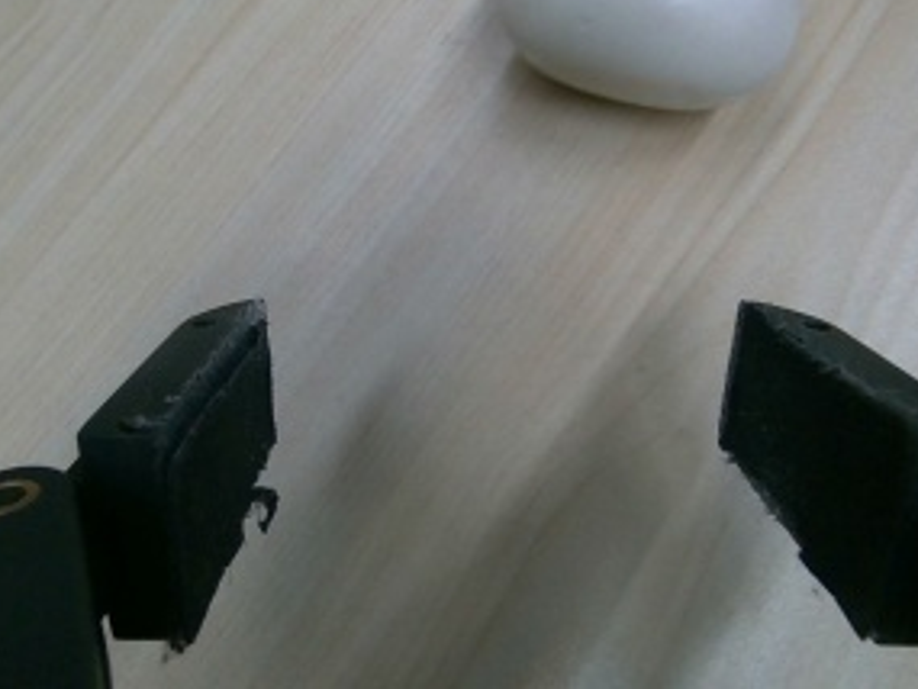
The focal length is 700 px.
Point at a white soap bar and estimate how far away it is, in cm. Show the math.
Pixel: (649, 4)
Edges: (500, 12), (800, 12)
Size in the image = 800 - 500 = 300 px
Physical size ≈ 5.0 cm
Distance = focal length * physical size / size in the image = 700 * 5.0 / 300 = 11.7 cm
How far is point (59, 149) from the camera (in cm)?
14.6
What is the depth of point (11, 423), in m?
0.132
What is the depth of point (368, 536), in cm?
12.2
